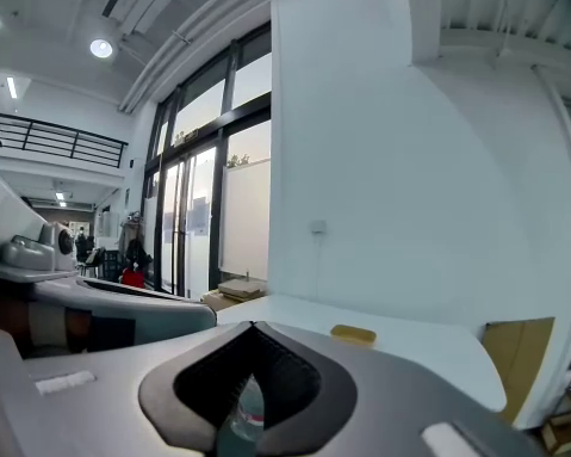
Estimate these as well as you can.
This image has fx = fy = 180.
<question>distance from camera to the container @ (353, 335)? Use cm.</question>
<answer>62.5 cm</answer>
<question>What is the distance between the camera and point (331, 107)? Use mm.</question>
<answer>1137 mm</answer>
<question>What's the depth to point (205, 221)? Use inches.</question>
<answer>84.3 in</answer>
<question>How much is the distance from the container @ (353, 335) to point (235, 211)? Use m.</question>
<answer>1.669 m</answer>
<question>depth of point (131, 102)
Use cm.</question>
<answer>308.4 cm</answer>
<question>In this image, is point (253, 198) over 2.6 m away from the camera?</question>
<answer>Nope</answer>
